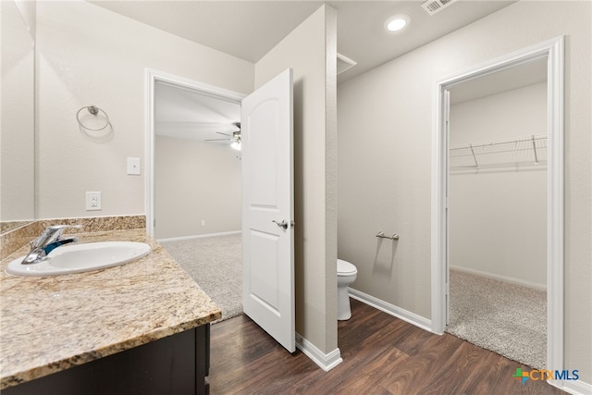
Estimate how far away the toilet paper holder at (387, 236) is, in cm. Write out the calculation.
Opposite edges: (376, 234), (399, 237)
Physical span ≈ 21.6 cm
Apparent span = √((399 − 376)² + (237 − 234)²) = 23 px
Focal length ≈ 240 px
Depth = focal length × physical span / apparent span = 240 × 21.6 / 23 = 225.4 cm
